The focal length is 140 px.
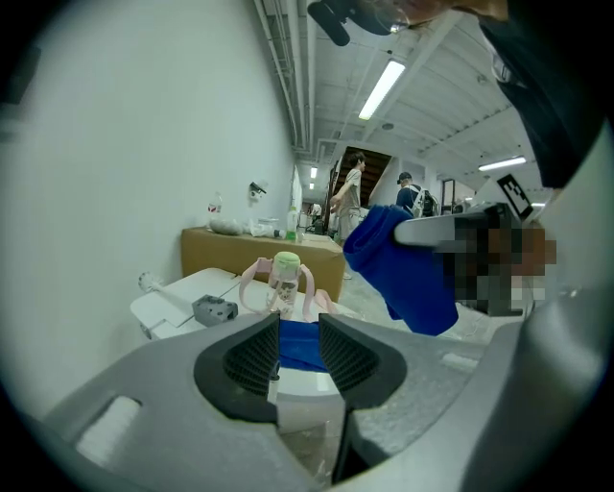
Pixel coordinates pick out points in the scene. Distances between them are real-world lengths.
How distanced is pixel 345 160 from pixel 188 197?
4029 mm

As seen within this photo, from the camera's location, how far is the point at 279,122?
196.9 centimetres

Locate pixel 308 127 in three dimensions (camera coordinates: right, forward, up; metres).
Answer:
(0.112, 2.453, 2.309)

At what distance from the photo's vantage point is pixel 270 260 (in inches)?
14.58

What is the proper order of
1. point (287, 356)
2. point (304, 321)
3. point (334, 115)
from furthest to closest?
point (334, 115) → point (304, 321) → point (287, 356)

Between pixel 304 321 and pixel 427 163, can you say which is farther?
pixel 427 163

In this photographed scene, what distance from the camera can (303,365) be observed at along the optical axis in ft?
0.786

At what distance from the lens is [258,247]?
0.596 metres

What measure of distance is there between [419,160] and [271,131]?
3.664m

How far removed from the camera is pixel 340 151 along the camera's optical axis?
10.971 feet

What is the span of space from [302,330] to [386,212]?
1.045ft

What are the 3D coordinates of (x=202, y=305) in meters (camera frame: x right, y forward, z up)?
(-0.240, 0.294, -0.149)

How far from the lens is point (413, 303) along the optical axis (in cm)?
12.4

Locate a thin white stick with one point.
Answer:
[275,371]

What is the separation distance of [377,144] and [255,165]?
3200 millimetres

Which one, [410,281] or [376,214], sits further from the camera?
[376,214]

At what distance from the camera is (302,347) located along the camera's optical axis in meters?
0.284

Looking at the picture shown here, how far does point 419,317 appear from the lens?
4.73 inches
